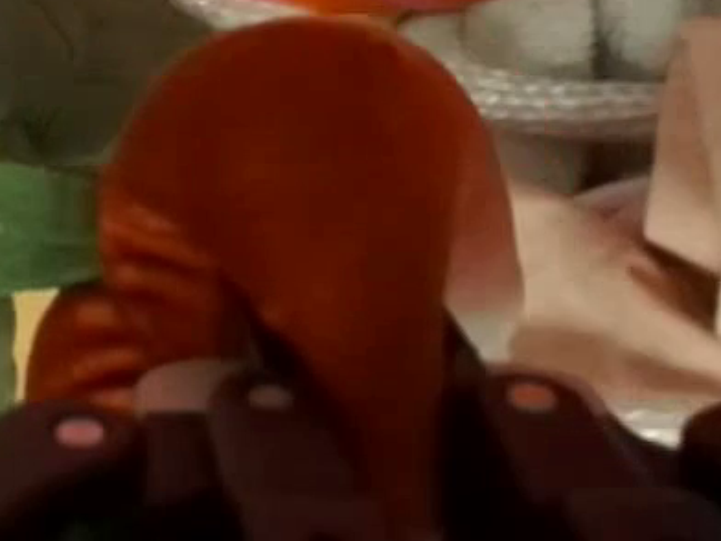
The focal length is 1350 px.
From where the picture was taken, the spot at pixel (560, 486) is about 118 mm away.
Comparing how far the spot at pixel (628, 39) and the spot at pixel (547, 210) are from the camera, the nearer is the spot at pixel (547, 210).
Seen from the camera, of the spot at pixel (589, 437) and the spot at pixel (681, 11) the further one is the spot at pixel (681, 11).
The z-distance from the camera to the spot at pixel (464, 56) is 318 mm.
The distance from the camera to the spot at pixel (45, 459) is 114 mm.
